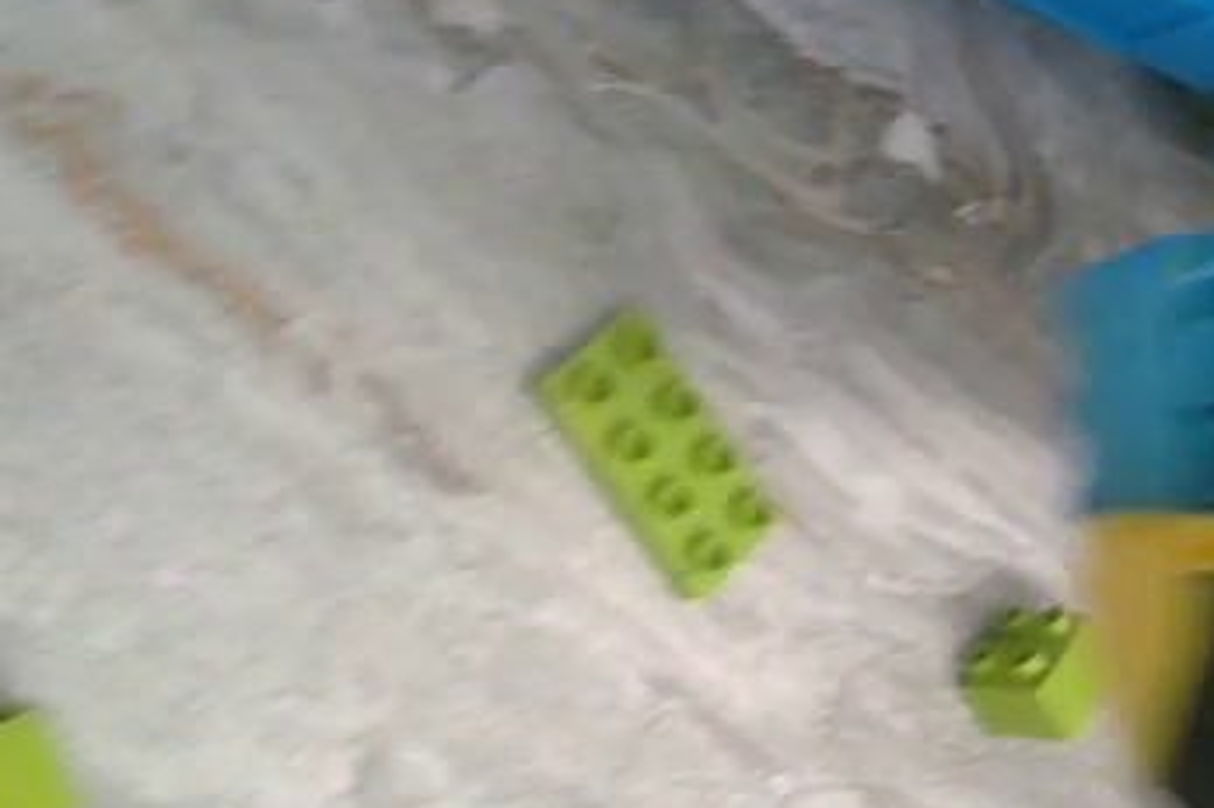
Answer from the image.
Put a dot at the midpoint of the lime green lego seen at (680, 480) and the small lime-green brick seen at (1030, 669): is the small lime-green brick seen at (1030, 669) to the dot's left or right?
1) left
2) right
2)
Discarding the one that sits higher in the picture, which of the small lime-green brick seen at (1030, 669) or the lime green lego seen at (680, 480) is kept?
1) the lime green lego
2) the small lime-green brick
2)
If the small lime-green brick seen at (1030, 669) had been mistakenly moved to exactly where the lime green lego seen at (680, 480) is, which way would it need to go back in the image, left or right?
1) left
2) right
2)
